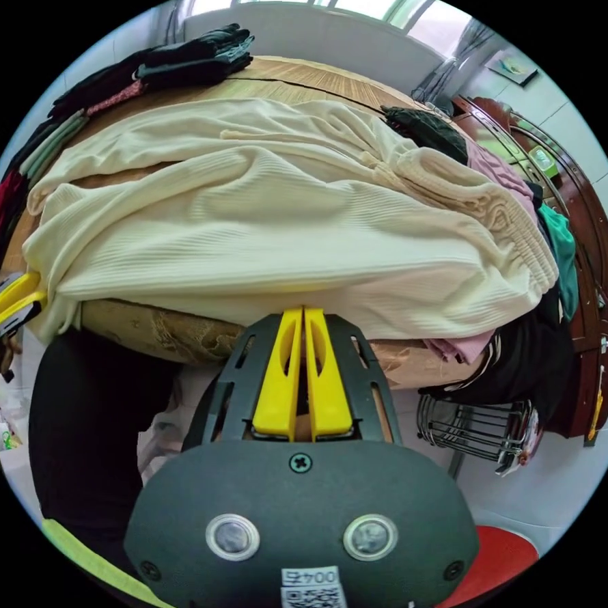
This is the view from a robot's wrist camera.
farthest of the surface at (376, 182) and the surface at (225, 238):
The surface at (376, 182)
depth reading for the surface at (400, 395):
0.902 meters
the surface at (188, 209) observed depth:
0.212 meters
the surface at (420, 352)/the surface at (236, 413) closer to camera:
The surface at (236, 413)
